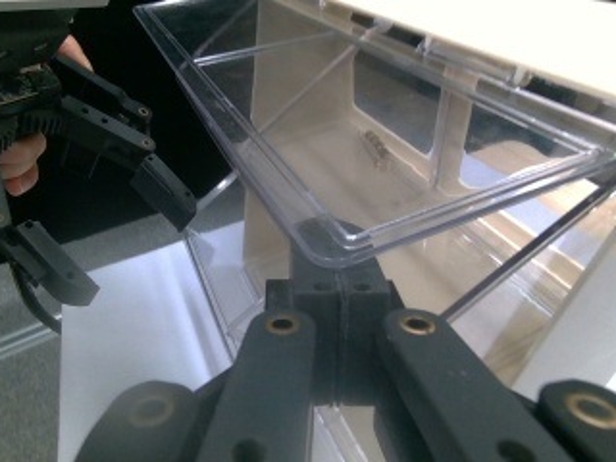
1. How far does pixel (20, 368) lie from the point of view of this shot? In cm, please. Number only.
120.6
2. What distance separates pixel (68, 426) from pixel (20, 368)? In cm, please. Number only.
115.1
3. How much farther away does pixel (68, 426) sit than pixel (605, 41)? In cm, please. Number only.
18.0
